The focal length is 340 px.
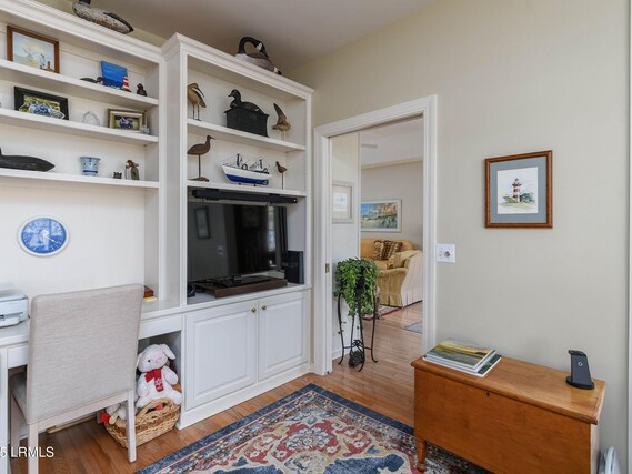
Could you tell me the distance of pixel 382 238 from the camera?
283 inches

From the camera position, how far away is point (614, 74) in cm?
160

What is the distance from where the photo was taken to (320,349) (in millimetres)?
3013

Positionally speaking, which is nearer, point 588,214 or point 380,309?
point 588,214

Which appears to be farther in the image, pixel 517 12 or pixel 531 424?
pixel 517 12

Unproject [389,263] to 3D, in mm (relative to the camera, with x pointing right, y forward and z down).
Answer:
(1220, 5662, 442)

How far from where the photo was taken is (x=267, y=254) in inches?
115

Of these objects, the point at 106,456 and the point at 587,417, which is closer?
the point at 587,417

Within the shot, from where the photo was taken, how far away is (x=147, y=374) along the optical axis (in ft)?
7.04

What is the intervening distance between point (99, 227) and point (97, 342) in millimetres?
921

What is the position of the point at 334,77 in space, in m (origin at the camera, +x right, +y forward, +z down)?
(0.16, 2.87, -1.34)

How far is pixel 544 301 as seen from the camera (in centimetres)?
181

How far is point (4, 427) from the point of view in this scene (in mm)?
1612

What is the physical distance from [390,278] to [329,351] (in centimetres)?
253

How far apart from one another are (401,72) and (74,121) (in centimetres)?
219

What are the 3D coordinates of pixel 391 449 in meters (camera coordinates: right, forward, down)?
(0.44, 1.99, 1.24)

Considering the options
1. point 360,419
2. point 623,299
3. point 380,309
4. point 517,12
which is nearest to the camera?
point 623,299

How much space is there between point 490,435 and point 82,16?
3.18 m

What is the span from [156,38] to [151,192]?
1.24 m

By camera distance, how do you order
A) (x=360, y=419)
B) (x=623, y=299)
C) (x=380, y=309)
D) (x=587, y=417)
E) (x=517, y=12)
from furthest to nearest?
(x=380, y=309) > (x=360, y=419) > (x=517, y=12) > (x=623, y=299) > (x=587, y=417)

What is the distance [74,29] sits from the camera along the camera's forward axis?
201 cm

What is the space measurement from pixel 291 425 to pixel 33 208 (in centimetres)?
209

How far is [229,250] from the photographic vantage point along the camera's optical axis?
8.59ft
